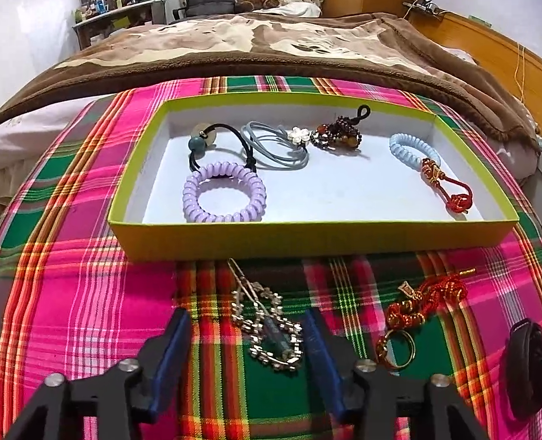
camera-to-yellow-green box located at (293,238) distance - 5.0 in
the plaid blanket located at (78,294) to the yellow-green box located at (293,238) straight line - 4.9 in
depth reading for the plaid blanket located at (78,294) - 4.6 in
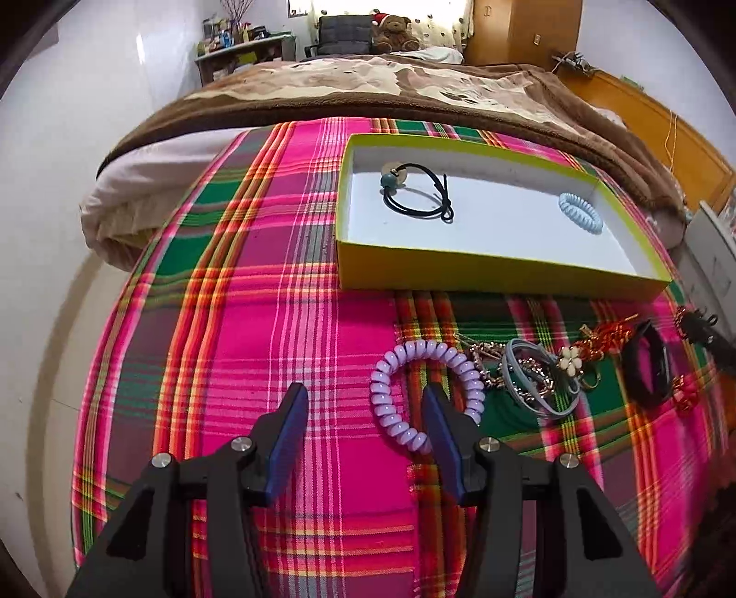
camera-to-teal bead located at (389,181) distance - 7.8 in
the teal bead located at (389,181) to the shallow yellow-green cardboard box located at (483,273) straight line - 4.3 in
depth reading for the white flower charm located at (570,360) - 4.7 in
